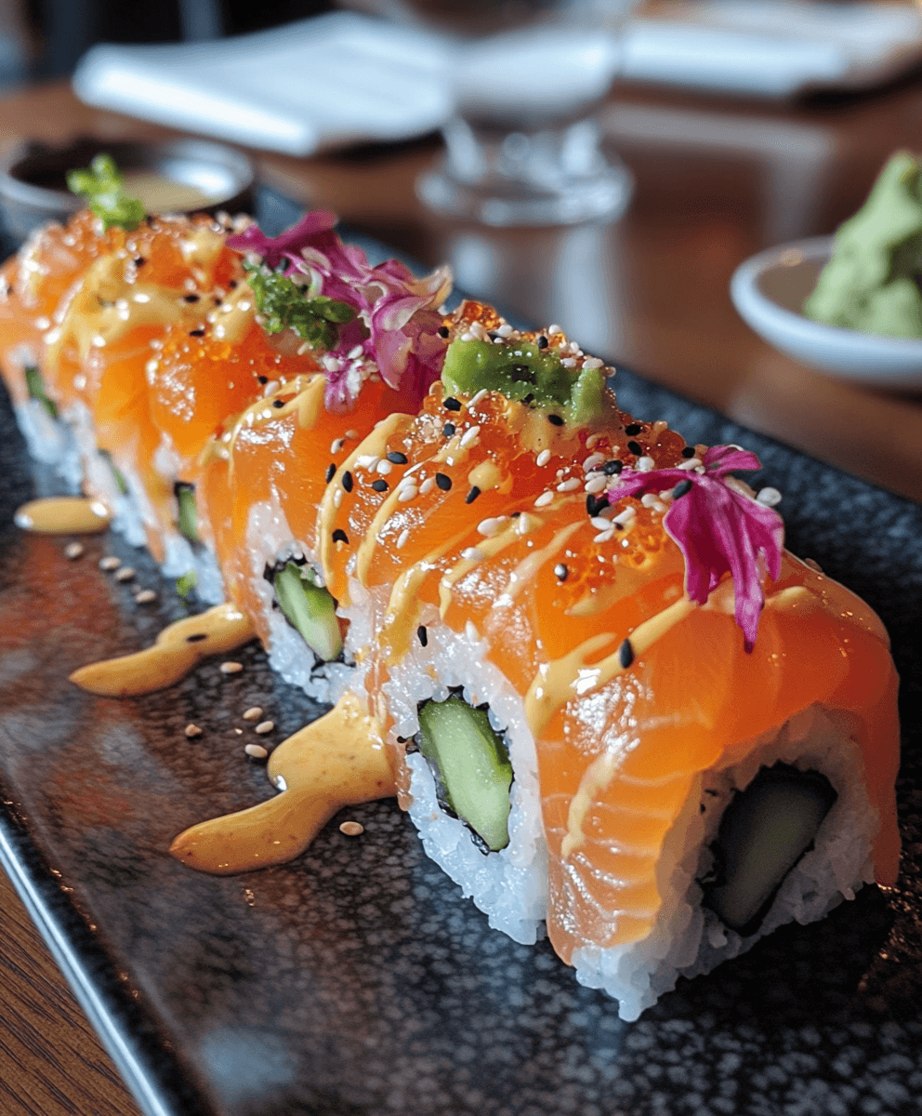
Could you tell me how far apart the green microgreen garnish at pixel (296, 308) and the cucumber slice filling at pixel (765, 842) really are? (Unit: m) Straight-line distance, the green microgreen garnish at pixel (296, 308) to the cucumber slice filling at pixel (765, 842): 0.127 metres.
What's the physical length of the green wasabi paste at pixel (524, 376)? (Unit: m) Along its longest axis, the green wasabi paste at pixel (524, 376) measures 0.025 metres.
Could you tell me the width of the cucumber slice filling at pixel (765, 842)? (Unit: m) A gripper closing on the cucumber slice filling at pixel (765, 842) needs an opening of about 0.013 metres.
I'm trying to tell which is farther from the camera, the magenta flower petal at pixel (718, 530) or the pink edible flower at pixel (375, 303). Of the pair the magenta flower petal at pixel (718, 530) and the pink edible flower at pixel (375, 303), the one farther out is the pink edible flower.
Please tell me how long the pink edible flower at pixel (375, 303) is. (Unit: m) The true length of the pink edible flower at pixel (375, 303), not its pixel size, is 0.043 metres.
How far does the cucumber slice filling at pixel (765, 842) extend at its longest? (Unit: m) At full length, the cucumber slice filling at pixel (765, 842) measures close to 0.025 metres.
